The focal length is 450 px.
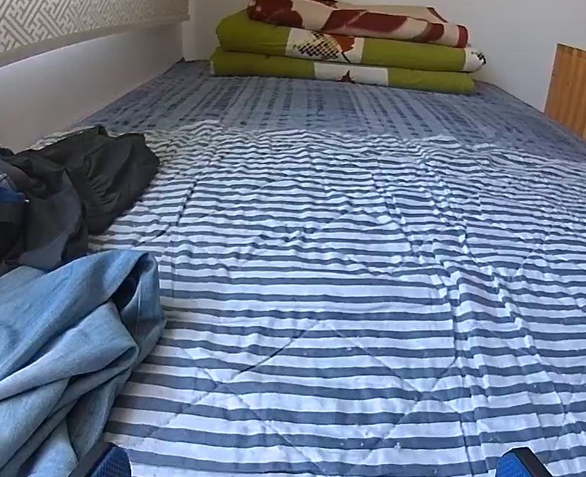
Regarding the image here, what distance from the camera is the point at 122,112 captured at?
1066 mm

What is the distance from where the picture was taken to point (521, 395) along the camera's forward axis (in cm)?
27.5

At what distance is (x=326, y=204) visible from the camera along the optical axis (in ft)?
1.780

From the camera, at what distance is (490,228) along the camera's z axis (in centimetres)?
50.7

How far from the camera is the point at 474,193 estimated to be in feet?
1.985

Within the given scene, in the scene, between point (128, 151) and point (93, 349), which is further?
point (128, 151)

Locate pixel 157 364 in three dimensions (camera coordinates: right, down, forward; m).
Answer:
(-0.099, 0.089, 0.305)

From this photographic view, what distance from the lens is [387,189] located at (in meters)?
0.592

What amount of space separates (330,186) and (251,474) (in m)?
0.425

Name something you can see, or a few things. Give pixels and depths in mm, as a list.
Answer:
- blue-and-white striped bed cover (348, 292): 382 mm

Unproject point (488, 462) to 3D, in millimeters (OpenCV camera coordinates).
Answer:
(120, 133, 229)

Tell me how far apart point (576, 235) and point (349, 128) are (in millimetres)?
499

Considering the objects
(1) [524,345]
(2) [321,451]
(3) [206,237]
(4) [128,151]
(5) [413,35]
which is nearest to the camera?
(2) [321,451]

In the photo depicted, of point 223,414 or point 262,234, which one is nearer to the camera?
point 223,414

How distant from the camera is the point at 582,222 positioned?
548mm

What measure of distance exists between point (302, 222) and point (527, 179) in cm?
43.5

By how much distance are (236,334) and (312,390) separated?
0.264ft

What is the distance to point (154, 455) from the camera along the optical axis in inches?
9.21
